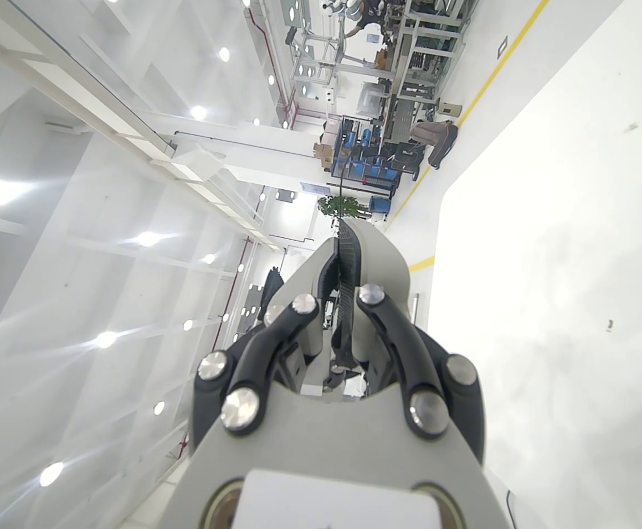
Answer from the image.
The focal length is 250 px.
### Let me know the depth of the spot at pixel [365, 250]. Answer in a sentence.
The spot at pixel [365, 250] lies at roughly 0.10 meters from the camera.

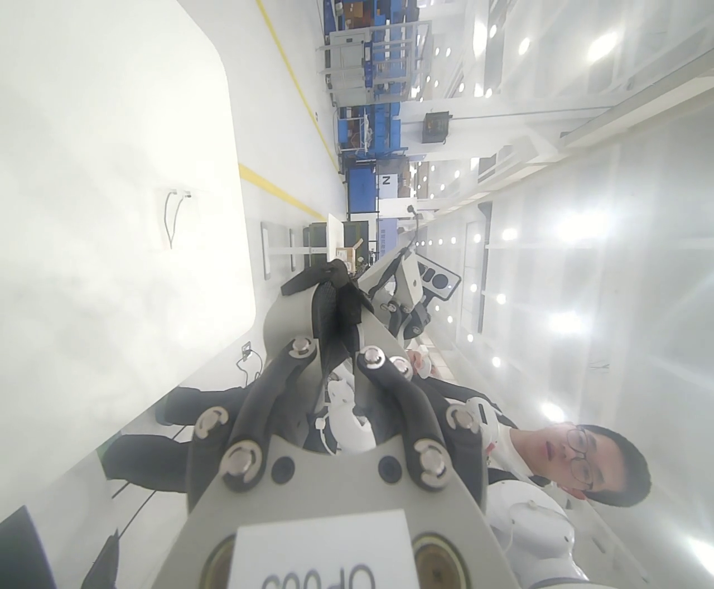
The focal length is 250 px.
### Let me know the depth of the spot at pixel [137, 479]. Answer in a sentence.
The spot at pixel [137, 479] lies at roughly 0.83 meters from the camera.

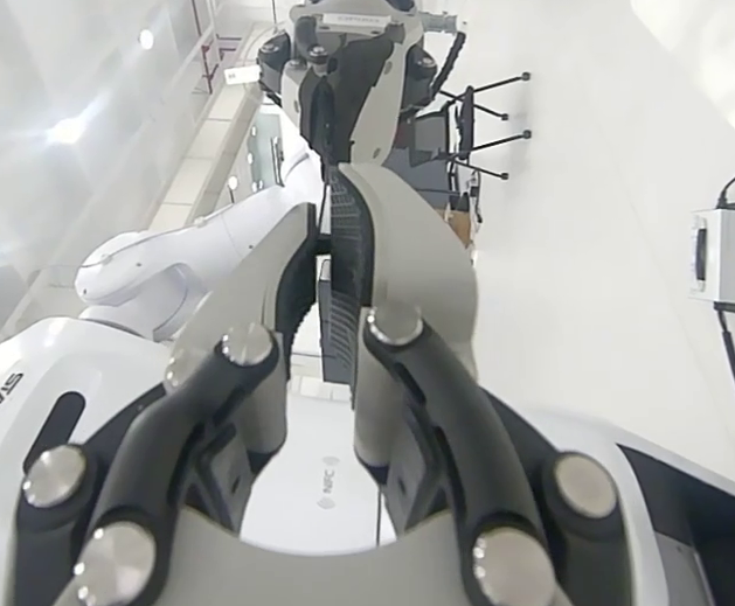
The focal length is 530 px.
### Let me know the depth of the spot at pixel [619, 295]. Answer in a sentence.
The spot at pixel [619, 295] lies at roughly 2.10 meters from the camera.

